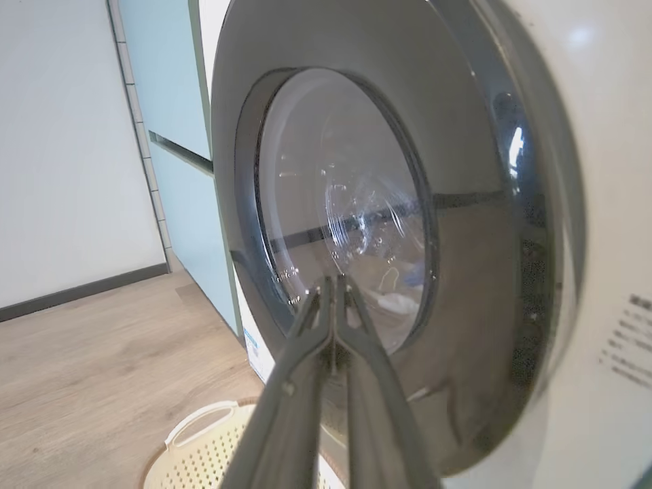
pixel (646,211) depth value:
13.6 cm
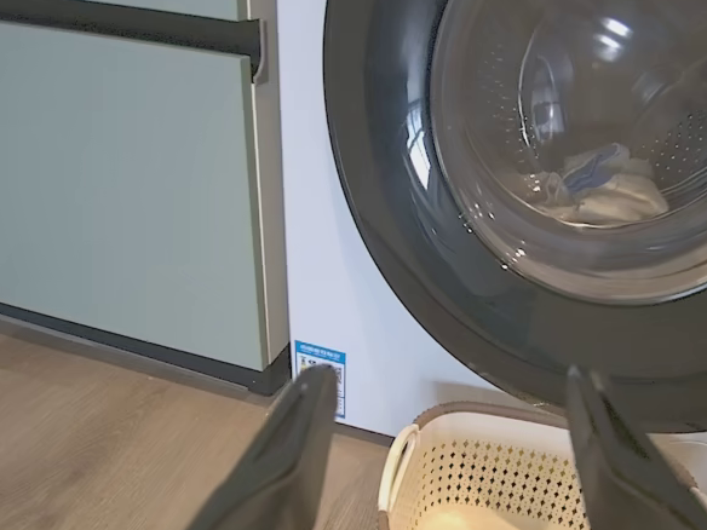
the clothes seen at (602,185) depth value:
50.2 cm
